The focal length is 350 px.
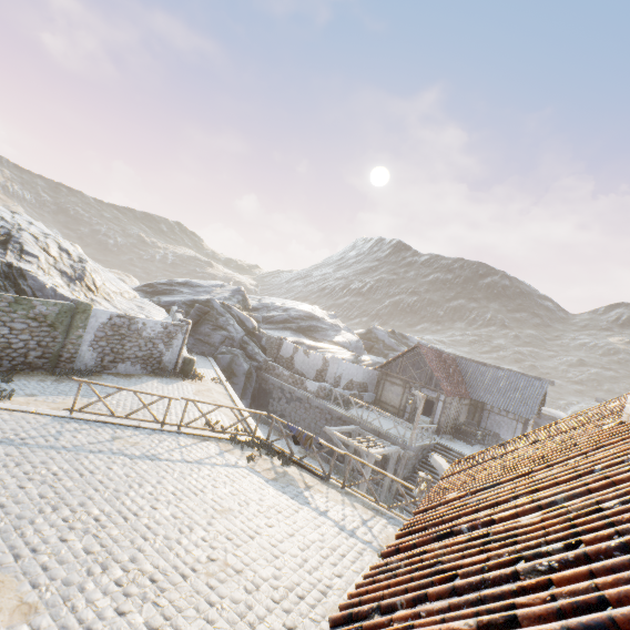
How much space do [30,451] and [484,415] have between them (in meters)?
29.3

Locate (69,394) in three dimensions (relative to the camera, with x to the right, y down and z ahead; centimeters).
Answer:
(-932, 301, 1330)

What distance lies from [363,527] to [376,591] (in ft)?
27.2

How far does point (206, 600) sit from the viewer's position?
646 cm

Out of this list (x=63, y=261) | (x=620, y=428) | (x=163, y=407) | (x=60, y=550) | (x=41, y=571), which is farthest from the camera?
(x=63, y=261)

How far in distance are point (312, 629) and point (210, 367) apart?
20.2 meters

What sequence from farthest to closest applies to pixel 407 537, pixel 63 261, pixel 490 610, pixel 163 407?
pixel 63 261 → pixel 163 407 → pixel 407 537 → pixel 490 610

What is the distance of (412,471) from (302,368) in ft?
35.5

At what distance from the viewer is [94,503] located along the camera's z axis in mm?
7983

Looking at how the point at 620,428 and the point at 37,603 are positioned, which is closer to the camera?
the point at 620,428

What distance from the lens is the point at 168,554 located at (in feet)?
23.7

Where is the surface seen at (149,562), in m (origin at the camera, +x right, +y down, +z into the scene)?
(-3.17, 4.72, 6.86)

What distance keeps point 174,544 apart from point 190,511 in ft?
3.96

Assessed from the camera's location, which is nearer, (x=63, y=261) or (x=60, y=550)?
(x=60, y=550)

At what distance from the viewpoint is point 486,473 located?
5.91 m

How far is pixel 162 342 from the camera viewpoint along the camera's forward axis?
19.4 meters

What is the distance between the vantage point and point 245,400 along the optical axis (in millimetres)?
27832

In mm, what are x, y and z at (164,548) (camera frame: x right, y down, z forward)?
(-3073, 4752, 7337)

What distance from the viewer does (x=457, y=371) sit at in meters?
30.9

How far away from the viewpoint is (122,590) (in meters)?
6.12

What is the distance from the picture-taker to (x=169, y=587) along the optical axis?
6.48 m

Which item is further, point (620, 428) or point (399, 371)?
point (399, 371)

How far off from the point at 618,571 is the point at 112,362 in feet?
62.8
